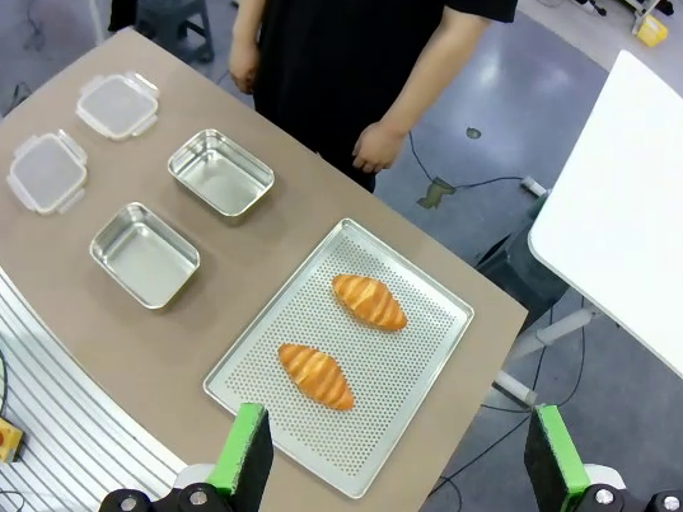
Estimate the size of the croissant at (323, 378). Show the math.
Physical size ≈ 12.9 cm
Edge pixels: (279, 356), (352, 393)
Apparent size = √((352 − 279)² + (393 − 356)²) = 82 px
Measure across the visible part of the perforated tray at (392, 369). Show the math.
Physical size ≈ 30.6 cm
Edge pixels: (271, 301), (416, 408)
Apparent size = √((416 − 271)² + (408 − 301)²) = 180 px
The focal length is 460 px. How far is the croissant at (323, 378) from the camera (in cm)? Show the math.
Distance = focal length × physical size ÷ apparent size = 460 × 12.9 ÷ 82 = 72.4 cm
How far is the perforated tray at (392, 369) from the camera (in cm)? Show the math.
Distance = focal length × physical size ÷ apparent size = 460 × 30.6 ÷ 180 = 78.2 cm
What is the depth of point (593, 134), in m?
1.218
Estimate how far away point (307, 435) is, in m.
0.694
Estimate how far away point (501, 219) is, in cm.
213.0
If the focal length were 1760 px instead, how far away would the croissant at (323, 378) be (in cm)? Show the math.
Distance = focal length × physical size ÷ apparent size = 1760 × 12.9 ÷ 82 = 276.9 cm
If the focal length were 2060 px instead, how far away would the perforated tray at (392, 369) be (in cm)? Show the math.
Distance = focal length × physical size ÷ apparent size = 2060 × 30.6 ÷ 180 = 350.2 cm
